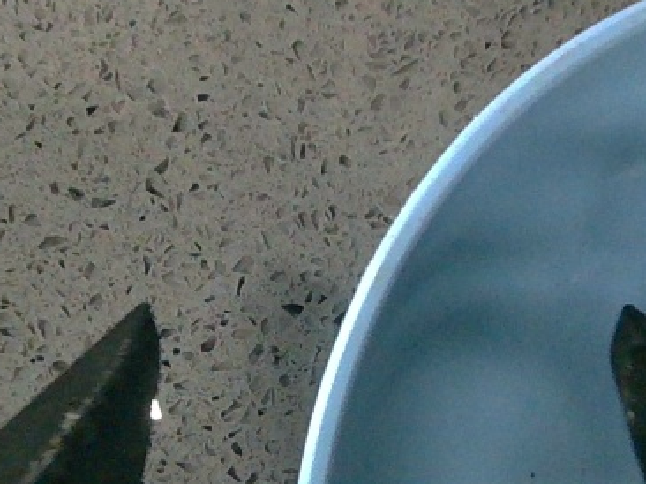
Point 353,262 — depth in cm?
12.8 centimeters.
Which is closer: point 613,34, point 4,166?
Point 613,34.
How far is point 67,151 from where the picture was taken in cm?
13.0 centimeters.
